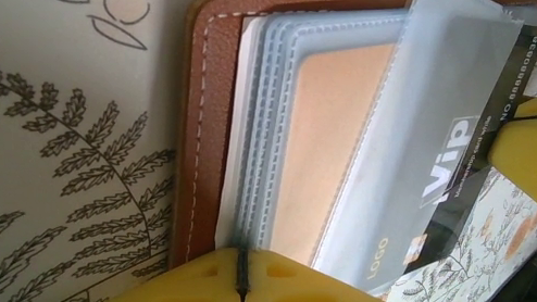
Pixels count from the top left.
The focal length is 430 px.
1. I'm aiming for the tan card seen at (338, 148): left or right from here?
Right.
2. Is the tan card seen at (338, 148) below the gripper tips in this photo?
No.
